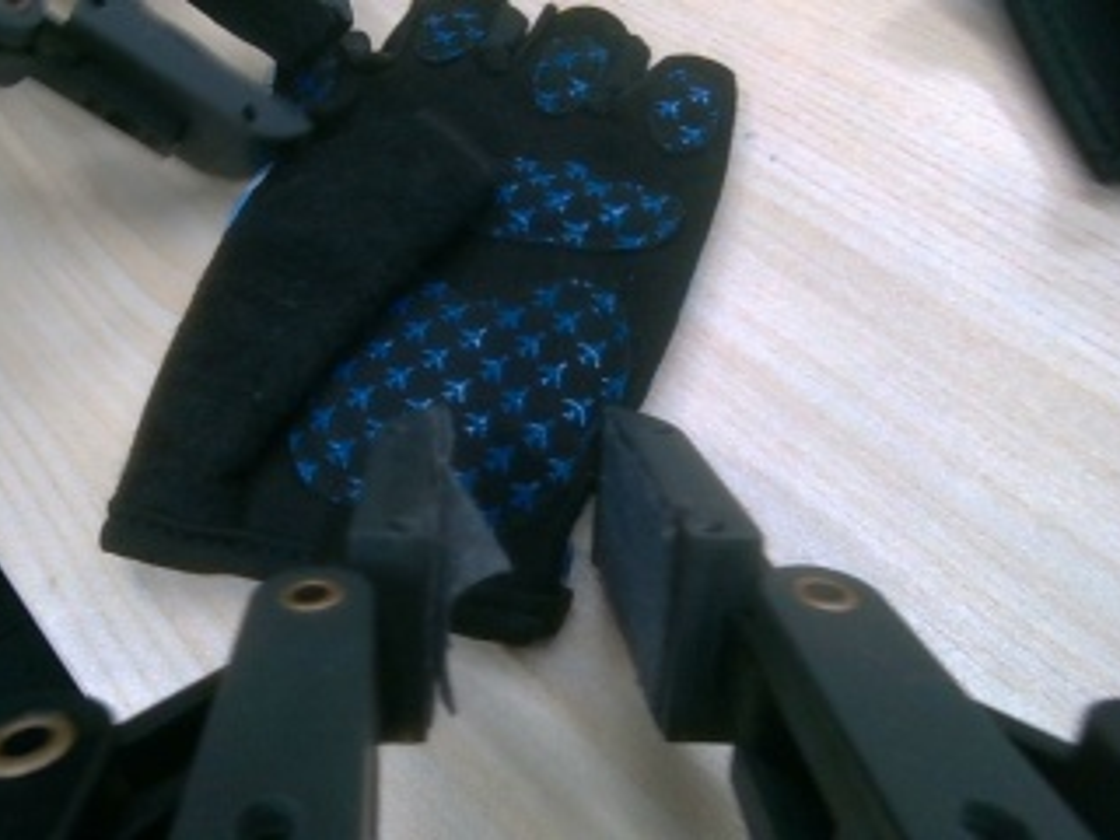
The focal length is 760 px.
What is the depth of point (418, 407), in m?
0.113
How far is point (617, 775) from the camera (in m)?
0.100
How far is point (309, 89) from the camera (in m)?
0.143
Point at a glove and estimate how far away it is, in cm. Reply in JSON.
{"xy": [509, 330], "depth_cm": 11.6}
